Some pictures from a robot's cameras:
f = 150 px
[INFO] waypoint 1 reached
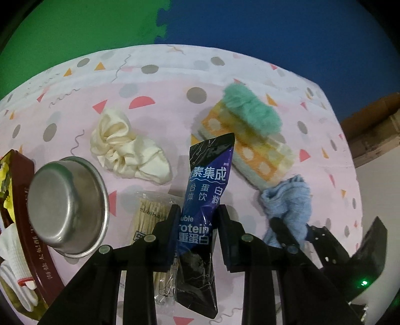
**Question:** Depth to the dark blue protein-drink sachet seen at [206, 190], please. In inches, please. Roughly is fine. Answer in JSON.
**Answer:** {"result_in": 5}

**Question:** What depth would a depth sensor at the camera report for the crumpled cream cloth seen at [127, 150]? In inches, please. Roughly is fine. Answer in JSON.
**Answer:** {"result_in": 5}

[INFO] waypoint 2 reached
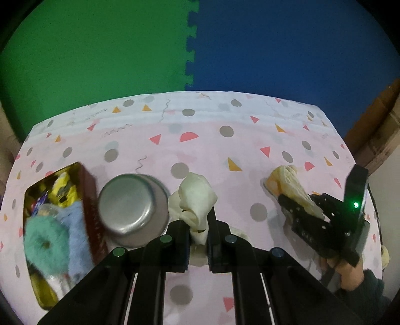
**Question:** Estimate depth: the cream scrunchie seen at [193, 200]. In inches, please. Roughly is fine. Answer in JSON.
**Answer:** {"result_in": 4}

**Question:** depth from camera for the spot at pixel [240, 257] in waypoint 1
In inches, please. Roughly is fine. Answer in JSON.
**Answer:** {"result_in": 3}

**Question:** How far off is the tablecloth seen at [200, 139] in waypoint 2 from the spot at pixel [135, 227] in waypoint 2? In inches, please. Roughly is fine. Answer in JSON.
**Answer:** {"result_in": 8}

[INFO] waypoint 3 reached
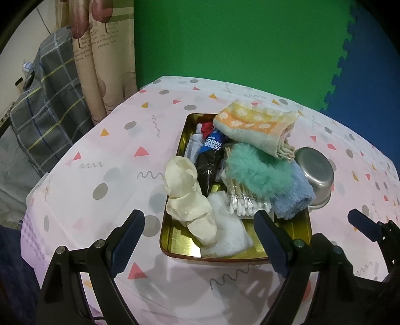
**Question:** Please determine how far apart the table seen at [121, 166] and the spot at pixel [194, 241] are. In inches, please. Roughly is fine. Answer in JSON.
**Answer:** {"result_in": 7}

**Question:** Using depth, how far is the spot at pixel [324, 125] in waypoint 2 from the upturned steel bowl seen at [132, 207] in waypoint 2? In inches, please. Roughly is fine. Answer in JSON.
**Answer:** {"result_in": 25}

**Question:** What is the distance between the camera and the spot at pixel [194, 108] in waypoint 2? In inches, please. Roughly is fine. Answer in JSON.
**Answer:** {"result_in": 14}

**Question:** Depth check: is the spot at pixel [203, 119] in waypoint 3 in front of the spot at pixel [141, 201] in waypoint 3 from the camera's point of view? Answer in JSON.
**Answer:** {"result": false}

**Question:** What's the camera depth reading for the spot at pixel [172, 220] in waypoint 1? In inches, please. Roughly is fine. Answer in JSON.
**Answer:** {"result_in": 4}

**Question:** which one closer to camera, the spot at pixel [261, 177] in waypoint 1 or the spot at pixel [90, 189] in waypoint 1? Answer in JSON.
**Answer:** {"result": "spot at pixel [90, 189] in waypoint 1"}

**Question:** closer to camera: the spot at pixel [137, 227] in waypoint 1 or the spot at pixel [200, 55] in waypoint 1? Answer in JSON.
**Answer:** {"result": "spot at pixel [137, 227] in waypoint 1"}

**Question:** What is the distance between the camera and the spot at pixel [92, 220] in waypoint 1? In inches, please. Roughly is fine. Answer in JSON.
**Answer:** {"result_in": 5}

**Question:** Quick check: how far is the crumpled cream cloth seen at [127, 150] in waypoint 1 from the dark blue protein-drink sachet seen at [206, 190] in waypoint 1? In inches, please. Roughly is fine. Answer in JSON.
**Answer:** {"result_in": 3}

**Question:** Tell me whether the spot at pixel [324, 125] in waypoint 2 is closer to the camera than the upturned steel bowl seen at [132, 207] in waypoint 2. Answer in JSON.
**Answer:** {"result": false}

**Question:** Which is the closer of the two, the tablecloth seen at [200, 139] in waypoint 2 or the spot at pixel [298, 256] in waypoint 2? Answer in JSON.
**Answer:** {"result": "spot at pixel [298, 256] in waypoint 2"}

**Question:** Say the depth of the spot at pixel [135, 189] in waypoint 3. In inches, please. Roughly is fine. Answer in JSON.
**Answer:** {"result_in": 9}

